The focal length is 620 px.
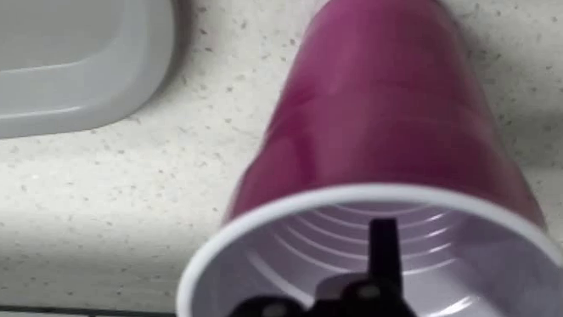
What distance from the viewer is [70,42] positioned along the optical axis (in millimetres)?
239

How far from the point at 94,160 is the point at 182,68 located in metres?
0.07

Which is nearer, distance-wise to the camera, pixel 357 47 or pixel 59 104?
pixel 357 47

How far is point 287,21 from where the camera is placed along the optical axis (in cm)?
22.4

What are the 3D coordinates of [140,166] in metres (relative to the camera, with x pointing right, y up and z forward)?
(-0.061, -0.004, 0.284)

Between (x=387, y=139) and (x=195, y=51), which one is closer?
(x=387, y=139)

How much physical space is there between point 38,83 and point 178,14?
0.229ft

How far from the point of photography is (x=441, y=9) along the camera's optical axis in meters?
0.21

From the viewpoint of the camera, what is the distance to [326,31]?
0.19 metres

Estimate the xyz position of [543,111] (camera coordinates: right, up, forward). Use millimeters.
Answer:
(104, 19, 236)

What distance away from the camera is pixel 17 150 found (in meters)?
0.29

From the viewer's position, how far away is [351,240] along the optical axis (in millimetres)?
205

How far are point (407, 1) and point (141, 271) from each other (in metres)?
0.21

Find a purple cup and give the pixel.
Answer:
(379,102)

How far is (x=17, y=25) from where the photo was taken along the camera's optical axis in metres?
0.24

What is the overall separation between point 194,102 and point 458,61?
0.376ft

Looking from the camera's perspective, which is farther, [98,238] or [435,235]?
[98,238]

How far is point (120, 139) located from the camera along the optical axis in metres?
0.28
